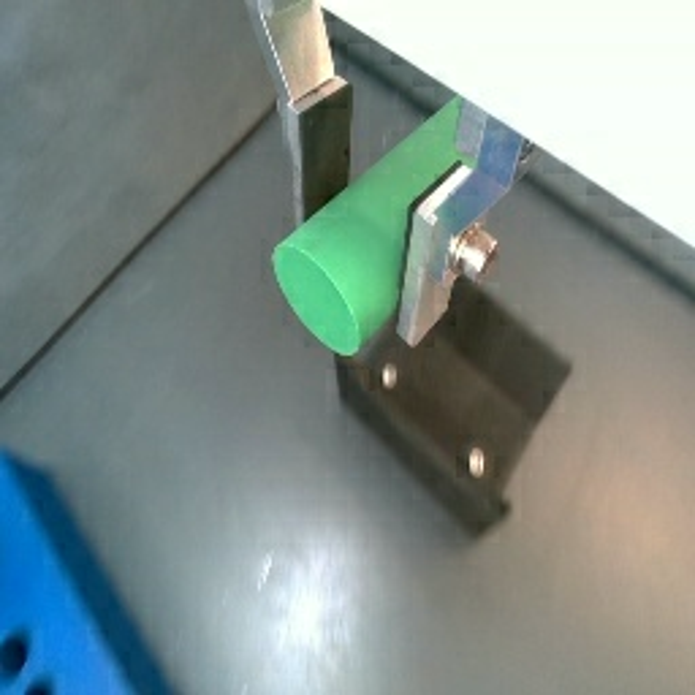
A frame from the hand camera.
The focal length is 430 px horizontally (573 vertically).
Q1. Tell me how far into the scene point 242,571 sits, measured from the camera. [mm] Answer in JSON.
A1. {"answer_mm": 286}

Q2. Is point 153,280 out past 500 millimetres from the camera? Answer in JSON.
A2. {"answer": false}

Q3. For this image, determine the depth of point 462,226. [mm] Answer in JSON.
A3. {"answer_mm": 110}

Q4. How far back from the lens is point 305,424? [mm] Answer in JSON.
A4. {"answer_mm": 317}

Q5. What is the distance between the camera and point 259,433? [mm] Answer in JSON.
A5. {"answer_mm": 318}

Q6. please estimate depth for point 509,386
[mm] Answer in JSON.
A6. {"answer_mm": 304}

